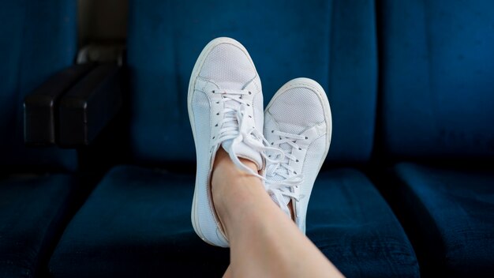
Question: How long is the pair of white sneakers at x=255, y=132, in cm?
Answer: around 28.3 cm

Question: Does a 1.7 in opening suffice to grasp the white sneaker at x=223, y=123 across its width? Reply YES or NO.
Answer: NO

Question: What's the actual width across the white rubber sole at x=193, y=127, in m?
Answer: around 0.113 m

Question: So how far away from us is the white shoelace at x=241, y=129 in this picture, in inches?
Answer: around 41.2 in

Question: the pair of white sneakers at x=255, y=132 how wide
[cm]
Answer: around 18.8 cm

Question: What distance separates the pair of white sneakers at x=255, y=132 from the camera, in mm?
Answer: around 1082 mm

